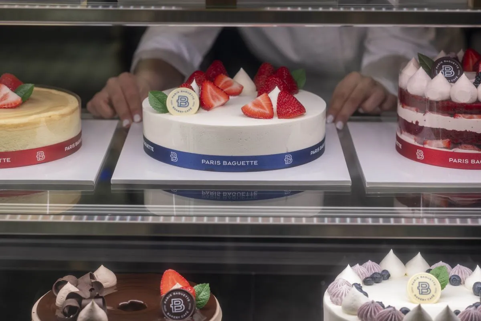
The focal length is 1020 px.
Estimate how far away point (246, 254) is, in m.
1.31
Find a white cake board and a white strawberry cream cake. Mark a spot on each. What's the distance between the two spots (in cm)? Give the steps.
White cake board: pixel (281, 179), depth ≈ 111.0 cm
White strawberry cream cake: pixel (236, 121), depth ≈ 112.5 cm
Difference across the image ≈ 8.1 cm
Depth difference = 112.5 - 111.0 = 1.5 cm
Straight-line distance = √(difference across the image² + depth difference²) = √(8.1² + 1.5²) = 8.2 cm
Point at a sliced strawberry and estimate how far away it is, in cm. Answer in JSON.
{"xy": [259, 108], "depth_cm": 113.9}
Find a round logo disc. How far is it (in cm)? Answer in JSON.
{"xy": [423, 289], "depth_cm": 112.4}
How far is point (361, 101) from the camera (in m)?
1.34
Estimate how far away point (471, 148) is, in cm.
112.4
